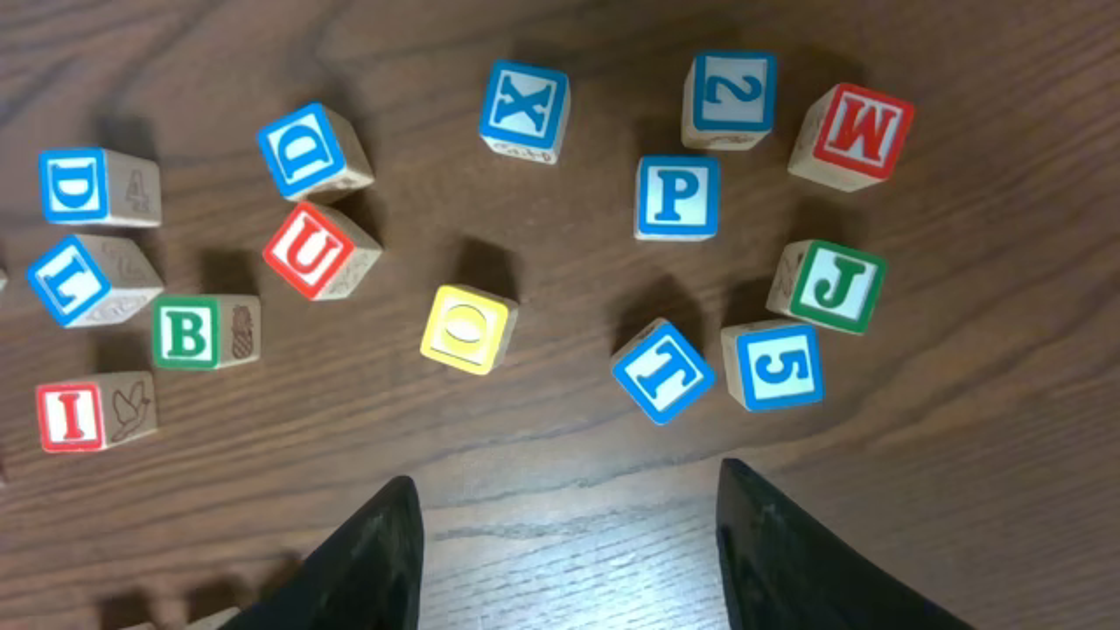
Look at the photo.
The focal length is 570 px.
Question: Set the gripper width for the yellow-faced cube at x=473, y=317: how wide is it?
1. 0.068 meters 2. 0.033 meters
Answer: 2

Question: Guess how far the block at x=858, y=121 is from the lens.
1. 0.353 meters 2. 0.125 meters 3. 0.595 meters 4. 0.210 meters
Answer: 4

